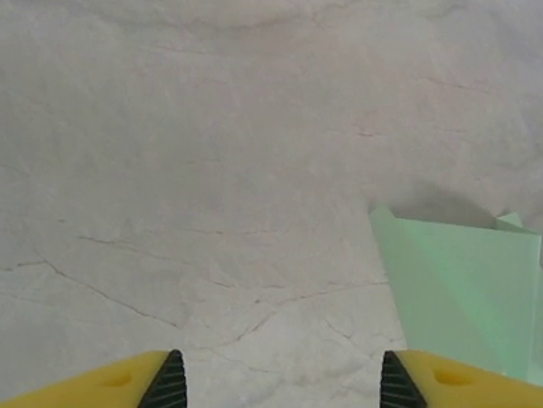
> What is the depth value of the point at <98, 168>?
233 millimeters.
> What is the depth value of the point at <415, 323>?
279 millimeters.
> What is the depth value of the point at <136, 177>?
239 millimeters.
